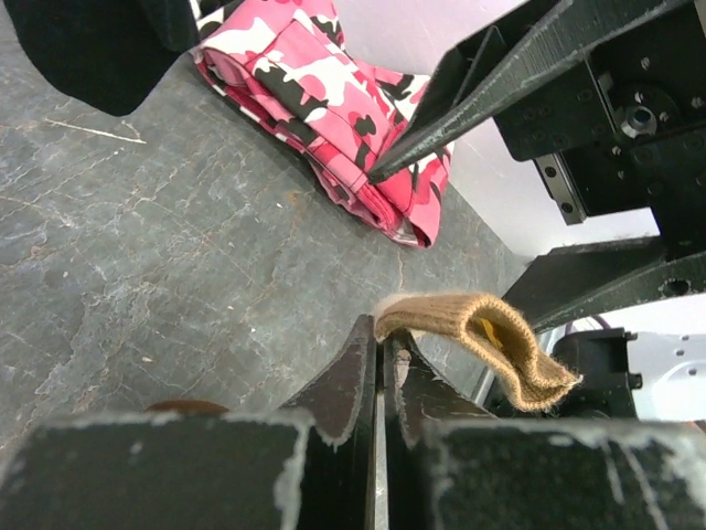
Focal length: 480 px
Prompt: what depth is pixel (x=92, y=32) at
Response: ~0.24 m

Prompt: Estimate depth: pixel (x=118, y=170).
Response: ~0.38 m

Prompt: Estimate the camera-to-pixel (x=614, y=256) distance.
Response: ~0.19 m

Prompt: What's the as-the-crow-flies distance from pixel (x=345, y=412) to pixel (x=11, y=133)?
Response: ~0.38 m

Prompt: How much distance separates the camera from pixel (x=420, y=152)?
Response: ~0.16 m

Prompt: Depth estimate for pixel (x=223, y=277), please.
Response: ~0.38 m

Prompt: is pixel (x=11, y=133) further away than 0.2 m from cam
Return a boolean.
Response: True

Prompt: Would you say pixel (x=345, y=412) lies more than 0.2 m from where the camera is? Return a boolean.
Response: False

